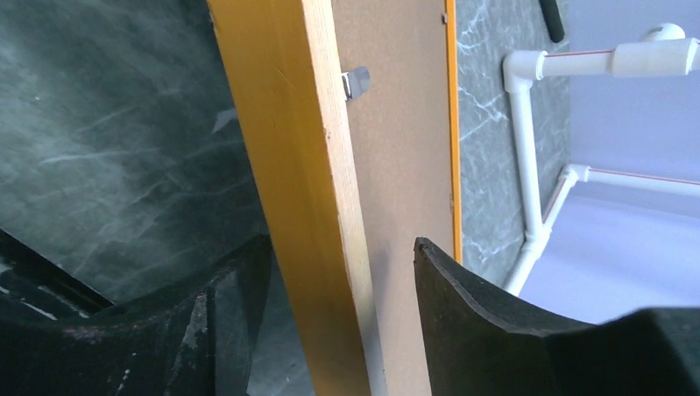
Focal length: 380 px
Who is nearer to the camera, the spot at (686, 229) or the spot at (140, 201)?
The spot at (140, 201)

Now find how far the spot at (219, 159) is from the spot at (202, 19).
78mm

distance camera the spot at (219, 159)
232mm

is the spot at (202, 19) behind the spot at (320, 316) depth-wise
Yes

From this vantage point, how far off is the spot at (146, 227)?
210mm

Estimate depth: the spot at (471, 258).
540mm

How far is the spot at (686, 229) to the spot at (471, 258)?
504mm

